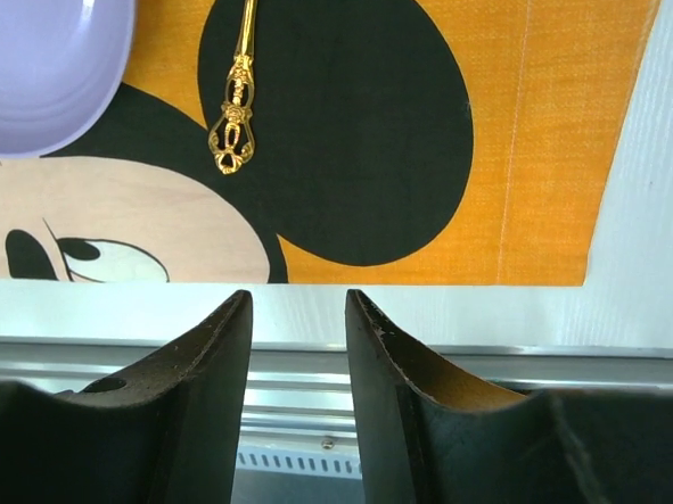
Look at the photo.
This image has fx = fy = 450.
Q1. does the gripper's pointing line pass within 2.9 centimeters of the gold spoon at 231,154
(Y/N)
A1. N

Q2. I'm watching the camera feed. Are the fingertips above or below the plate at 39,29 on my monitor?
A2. The fingertips appear below the plate at 39,29 in the image.

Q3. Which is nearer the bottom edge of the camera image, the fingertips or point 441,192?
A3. The fingertips are nearer the bottom of the camera image than point 441,192.

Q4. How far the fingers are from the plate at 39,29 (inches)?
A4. Around 7.6 inches to the plate at 39,29.

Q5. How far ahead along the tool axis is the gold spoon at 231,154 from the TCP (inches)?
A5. 4.3 inches ahead.

